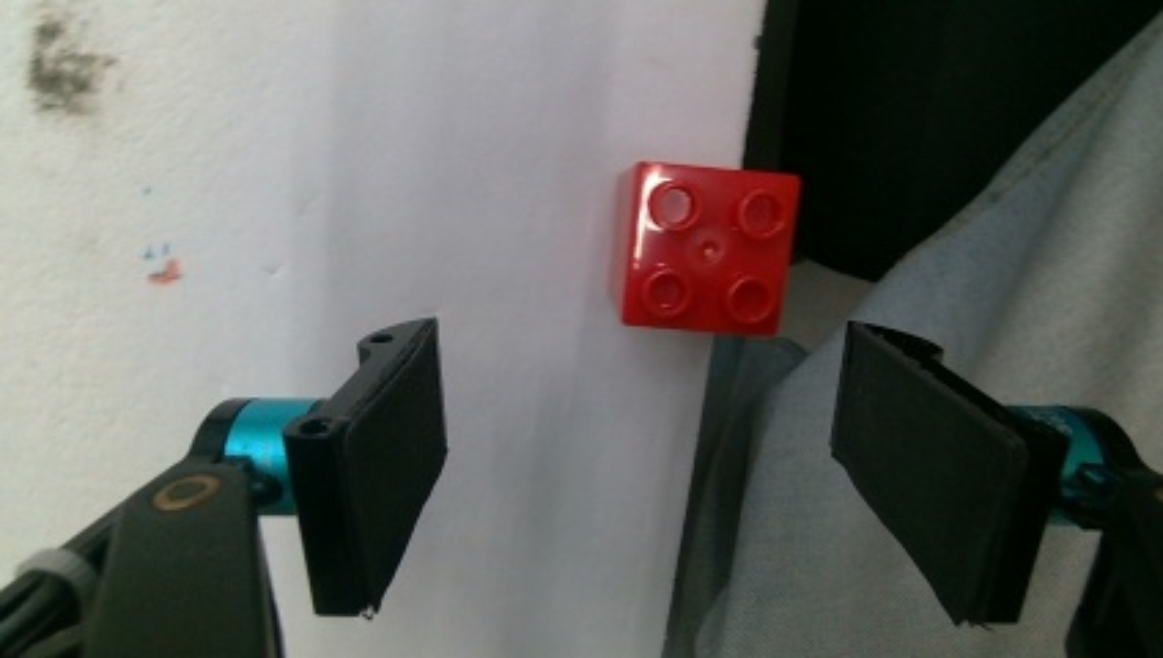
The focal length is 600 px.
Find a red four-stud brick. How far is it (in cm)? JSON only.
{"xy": [706, 248], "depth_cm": 11.3}
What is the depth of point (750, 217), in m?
0.113
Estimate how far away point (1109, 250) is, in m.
0.151
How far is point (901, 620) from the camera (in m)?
0.164
